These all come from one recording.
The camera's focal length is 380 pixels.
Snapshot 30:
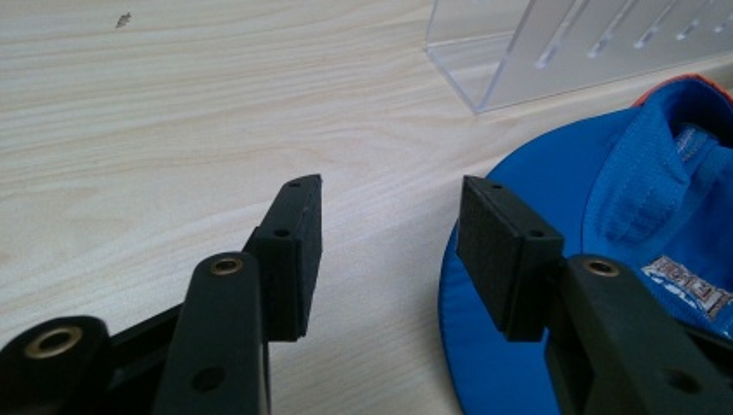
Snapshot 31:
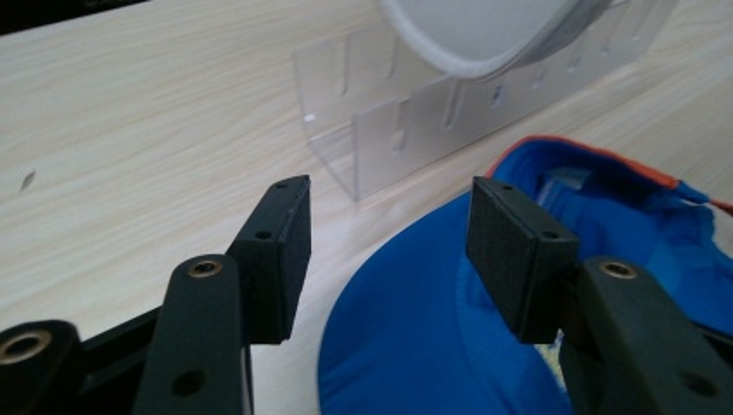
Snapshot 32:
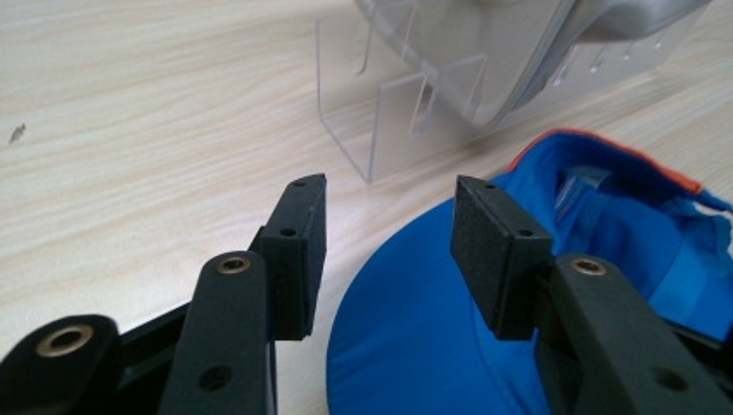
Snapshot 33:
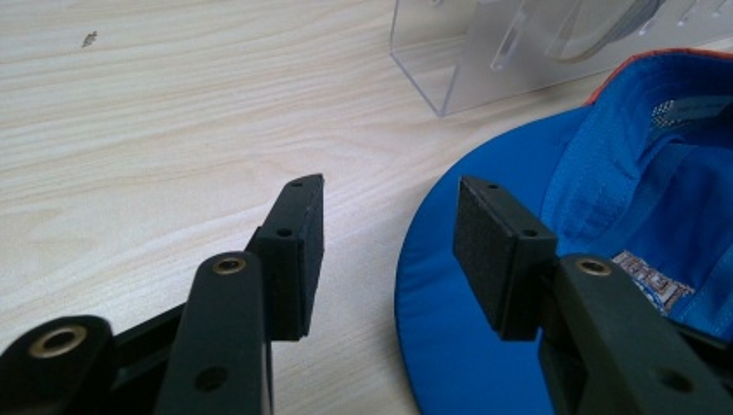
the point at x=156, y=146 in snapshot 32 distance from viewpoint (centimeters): 22.6
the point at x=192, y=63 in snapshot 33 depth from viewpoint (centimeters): 22.0
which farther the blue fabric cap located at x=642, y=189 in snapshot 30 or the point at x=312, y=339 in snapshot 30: blue fabric cap located at x=642, y=189 in snapshot 30
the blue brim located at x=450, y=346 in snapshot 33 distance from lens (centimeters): 14.3
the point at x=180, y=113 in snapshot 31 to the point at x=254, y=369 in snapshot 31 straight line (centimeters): 20.1
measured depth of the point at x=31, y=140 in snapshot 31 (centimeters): 26.2
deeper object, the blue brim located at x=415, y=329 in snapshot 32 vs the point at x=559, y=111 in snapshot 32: point at x=559, y=111 in snapshot 32
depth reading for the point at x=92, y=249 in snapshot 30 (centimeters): 14.4
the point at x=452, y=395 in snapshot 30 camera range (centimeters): 13.3
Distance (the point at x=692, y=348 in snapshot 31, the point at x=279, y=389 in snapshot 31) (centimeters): 15.6
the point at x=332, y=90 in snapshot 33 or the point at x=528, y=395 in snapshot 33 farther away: point at x=332, y=90 in snapshot 33
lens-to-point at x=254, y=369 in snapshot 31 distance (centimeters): 17.3
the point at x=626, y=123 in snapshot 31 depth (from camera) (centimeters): 27.7
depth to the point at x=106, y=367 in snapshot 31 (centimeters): 6.3
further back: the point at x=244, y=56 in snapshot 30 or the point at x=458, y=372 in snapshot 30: point at x=244, y=56 in snapshot 30
